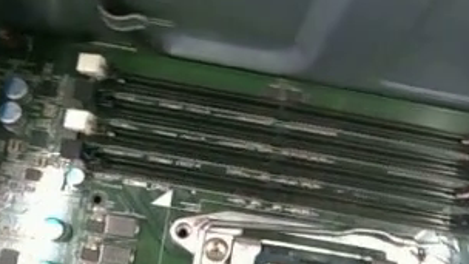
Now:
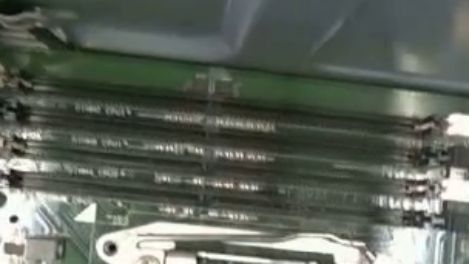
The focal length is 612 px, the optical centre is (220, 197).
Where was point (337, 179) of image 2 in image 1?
[391, 184]
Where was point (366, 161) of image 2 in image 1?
[418, 168]
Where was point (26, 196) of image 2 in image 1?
[111, 179]
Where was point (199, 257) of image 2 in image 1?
[263, 244]
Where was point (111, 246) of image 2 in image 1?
[183, 229]
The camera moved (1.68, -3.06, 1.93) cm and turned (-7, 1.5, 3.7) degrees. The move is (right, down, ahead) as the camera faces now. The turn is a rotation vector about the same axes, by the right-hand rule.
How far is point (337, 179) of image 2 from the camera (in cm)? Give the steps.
In image 1: (391, 184)
Lens distortion: small
With the camera's turn undone = (391, 184) rotated by (7, -1.5, -3.7) degrees = (372, 98)
Parallax in y = 98 - 179 = -81 px
Pixels from centre = 98 - 197 = -99 px
Depth = (focal length · move down - pixels from centre · move ahead) / parallax = (612 · (-3.06) - (-99) · 1.93) / (-81) = (-1872.72 - (-191.07)) / (-81) = -1681.65 / (-81) = 20.8 cm
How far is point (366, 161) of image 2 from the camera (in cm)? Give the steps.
In image 1: (418, 168)
Lens distortion: small
With the camera's turn undone = (418, 168) rotated by (7, -1.5, -3.7) degrees = (398, 80)
Parallax in y = 80 - 161 = -81 px
Pixels from centre = 80 - 197 = -117 px
Depth = (focal length · move down - pixels from centre · move ahead) / parallax = (612 · (-3.06) - (-117) · 1.93) / (-81) = (-1872.72 - (-225.81)) / (-81) = -1646.91 / (-81) = 20.3 cm
